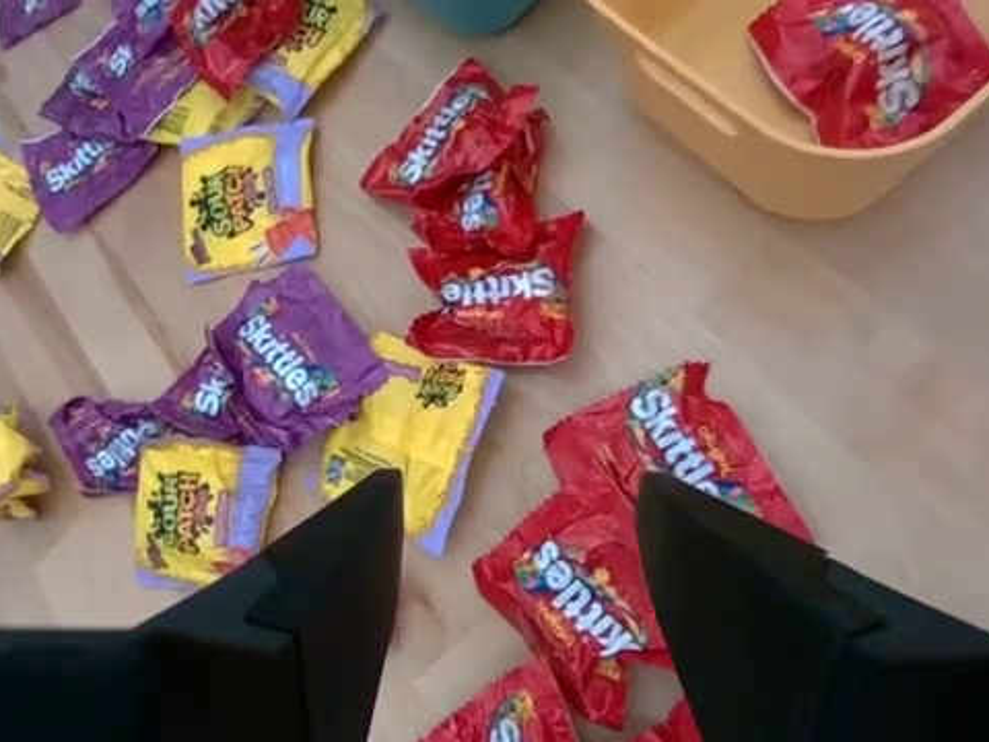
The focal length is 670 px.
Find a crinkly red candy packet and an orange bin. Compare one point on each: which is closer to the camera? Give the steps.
Crinkly red candy packet: at (561, 580), depth ≈ 24.9 cm
Orange bin: at (701, 89), depth ≈ 20.5 cm
Compare the depths: 20.5 < 24.9
Closer: orange bin
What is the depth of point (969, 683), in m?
0.046
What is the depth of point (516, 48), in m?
0.322
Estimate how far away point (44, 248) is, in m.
0.403
